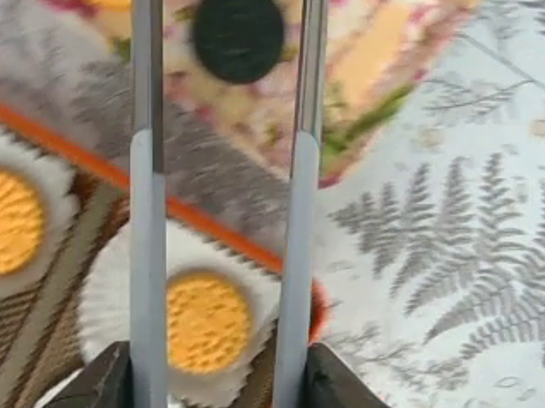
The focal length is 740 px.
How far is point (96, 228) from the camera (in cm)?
32.3
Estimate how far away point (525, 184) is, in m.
0.375
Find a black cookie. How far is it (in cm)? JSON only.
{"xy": [239, 33], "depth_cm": 33.7}
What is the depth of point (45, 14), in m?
0.344
